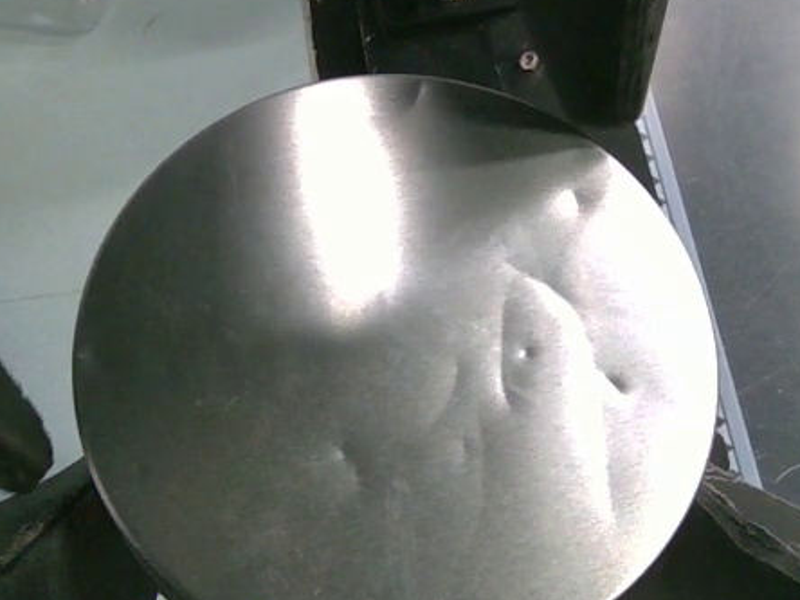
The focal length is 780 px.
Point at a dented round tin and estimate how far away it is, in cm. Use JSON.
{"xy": [397, 390], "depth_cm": 9.4}
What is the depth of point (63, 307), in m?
0.358
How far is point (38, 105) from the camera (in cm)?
39.2
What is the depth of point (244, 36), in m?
0.394
